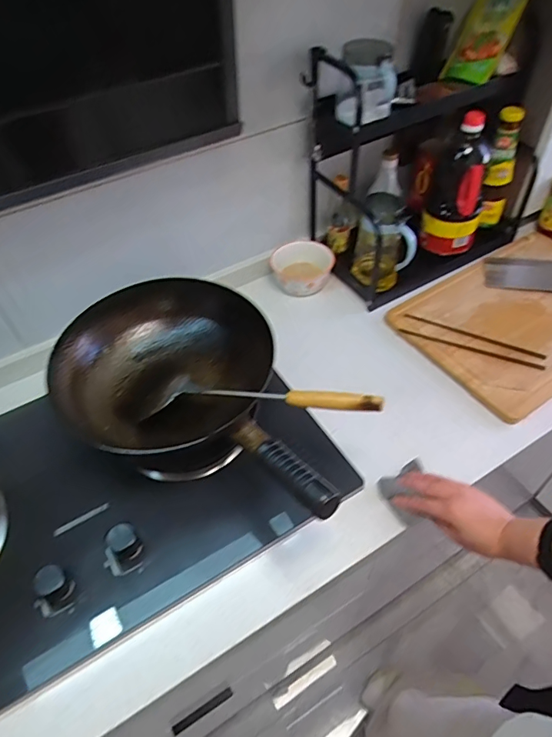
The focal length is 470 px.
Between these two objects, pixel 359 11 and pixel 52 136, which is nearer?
pixel 359 11

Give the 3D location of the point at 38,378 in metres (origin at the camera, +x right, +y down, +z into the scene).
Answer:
(-0.331, 0.014, 0.659)

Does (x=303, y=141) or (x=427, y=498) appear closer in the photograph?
(x=427, y=498)

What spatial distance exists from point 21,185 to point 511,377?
122.9 cm

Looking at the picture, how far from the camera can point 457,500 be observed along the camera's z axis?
620 mm

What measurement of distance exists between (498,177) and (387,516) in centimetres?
68.1

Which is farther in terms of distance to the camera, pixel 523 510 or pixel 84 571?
pixel 523 510

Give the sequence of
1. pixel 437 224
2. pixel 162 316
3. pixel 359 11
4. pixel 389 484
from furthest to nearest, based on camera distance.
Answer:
pixel 359 11 → pixel 437 224 → pixel 162 316 → pixel 389 484

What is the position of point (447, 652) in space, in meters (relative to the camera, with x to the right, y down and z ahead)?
(0.462, 0.764, 1.275)

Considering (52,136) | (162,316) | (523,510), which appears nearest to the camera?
(162,316)

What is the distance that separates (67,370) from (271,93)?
548mm

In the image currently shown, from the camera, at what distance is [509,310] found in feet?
2.870

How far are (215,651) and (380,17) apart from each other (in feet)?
4.033

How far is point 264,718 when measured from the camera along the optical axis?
3.687 feet

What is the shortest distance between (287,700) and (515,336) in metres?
1.011

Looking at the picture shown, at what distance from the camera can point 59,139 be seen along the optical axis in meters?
1.227

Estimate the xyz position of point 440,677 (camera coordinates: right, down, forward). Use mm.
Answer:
(434, 813, 1249)

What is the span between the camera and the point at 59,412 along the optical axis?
2.039ft

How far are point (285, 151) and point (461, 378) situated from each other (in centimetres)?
50.2

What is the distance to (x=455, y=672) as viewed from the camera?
1.250 metres

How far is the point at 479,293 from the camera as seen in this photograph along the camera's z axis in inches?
35.15

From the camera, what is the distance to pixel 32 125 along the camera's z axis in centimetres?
119.1

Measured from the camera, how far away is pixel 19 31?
3.245ft
